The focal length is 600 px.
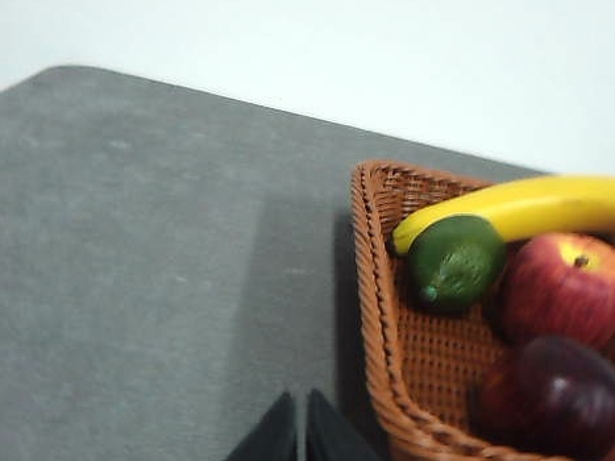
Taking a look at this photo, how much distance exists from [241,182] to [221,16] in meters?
0.25

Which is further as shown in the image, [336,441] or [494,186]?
[494,186]

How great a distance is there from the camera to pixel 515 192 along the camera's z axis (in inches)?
16.67

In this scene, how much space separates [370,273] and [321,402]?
0.629ft

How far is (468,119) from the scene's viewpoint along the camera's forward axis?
2.363 ft

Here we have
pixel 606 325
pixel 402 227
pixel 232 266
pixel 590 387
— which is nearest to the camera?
pixel 590 387

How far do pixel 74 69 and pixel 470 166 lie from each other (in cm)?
45.8

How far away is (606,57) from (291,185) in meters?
0.41

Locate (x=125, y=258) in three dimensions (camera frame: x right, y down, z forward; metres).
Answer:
(-0.113, 0.018, 0.372)

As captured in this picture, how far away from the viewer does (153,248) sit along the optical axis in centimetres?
39.0

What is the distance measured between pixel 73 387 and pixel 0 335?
50 millimetres

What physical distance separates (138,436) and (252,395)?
59mm

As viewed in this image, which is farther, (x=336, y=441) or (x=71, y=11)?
(x=71, y=11)

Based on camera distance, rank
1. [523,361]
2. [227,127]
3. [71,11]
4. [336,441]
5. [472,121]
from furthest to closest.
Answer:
[472,121] → [71,11] → [227,127] → [523,361] → [336,441]

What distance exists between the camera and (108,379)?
0.28 m

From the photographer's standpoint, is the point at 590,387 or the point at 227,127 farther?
the point at 227,127

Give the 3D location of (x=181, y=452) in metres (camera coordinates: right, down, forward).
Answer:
(-0.055, 0.096, 0.254)

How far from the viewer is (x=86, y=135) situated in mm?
521

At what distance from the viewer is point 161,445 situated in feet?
0.83

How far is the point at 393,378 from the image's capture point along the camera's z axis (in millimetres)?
234

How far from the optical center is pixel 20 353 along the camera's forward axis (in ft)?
0.93

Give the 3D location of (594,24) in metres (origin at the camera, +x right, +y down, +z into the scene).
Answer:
(0.312, -0.224, 0.671)

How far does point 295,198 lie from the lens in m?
0.51
